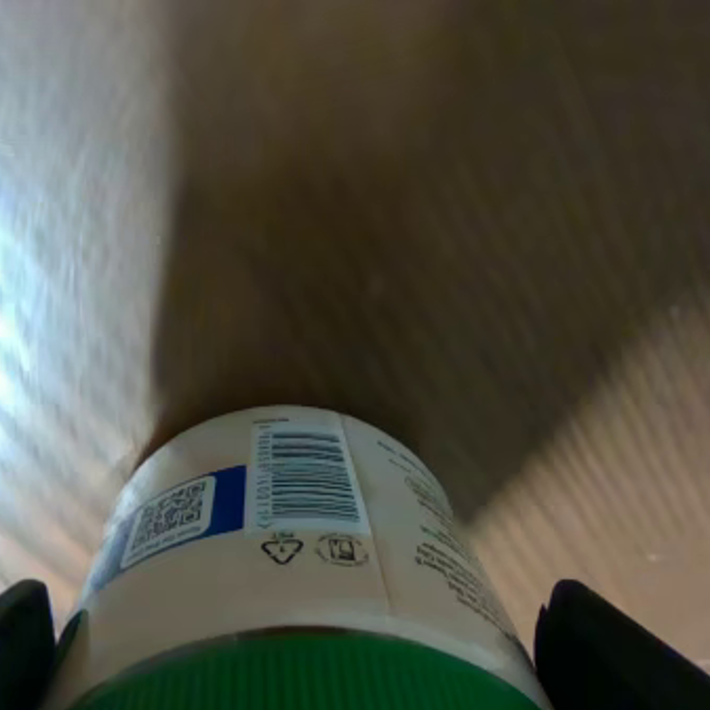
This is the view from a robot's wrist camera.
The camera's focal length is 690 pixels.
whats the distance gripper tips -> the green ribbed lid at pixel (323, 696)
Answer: 3.7 centimetres
